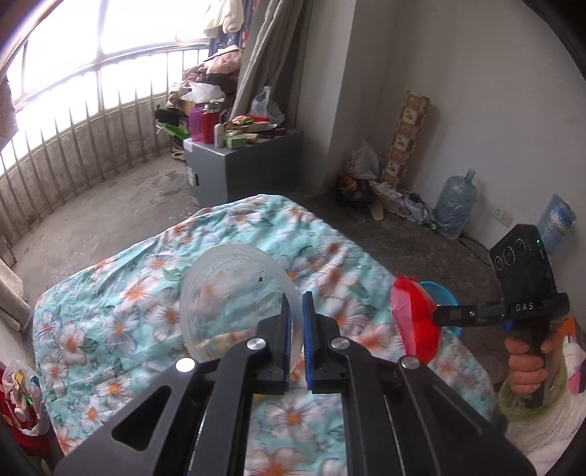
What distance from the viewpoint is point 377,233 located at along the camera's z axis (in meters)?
1.213

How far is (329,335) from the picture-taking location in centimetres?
8.8

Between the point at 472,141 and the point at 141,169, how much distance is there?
8.360 feet

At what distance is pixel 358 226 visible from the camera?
1.231 meters

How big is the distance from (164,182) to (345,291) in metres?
1.562

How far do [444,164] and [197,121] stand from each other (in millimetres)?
1579

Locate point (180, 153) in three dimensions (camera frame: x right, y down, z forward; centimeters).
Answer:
(-96.6, -79.1, 163.9)

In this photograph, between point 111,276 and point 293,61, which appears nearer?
point 111,276

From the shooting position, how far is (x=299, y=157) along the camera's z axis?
126.1 centimetres

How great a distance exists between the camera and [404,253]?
1126 millimetres

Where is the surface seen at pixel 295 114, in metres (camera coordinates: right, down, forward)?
(0.010, -0.829, 1.243)

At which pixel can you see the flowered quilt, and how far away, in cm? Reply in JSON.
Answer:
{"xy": [121, 289], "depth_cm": 25.3}

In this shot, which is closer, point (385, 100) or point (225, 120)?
point (225, 120)

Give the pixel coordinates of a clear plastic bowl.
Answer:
(234, 293)

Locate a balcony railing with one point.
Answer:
[73, 138]

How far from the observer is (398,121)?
3.981ft

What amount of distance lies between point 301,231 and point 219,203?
2.522 ft

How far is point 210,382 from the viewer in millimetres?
64

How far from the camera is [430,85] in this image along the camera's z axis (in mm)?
1036

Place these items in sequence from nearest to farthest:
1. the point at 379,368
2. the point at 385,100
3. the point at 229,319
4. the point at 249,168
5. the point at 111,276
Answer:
1. the point at 379,368
2. the point at 229,319
3. the point at 111,276
4. the point at 249,168
5. the point at 385,100

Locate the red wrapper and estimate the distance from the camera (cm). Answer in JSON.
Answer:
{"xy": [416, 319], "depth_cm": 17.2}

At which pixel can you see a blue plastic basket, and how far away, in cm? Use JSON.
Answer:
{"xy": [441, 297], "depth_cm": 70.4}

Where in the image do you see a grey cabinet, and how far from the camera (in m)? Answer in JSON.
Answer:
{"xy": [249, 171], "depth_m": 0.986}
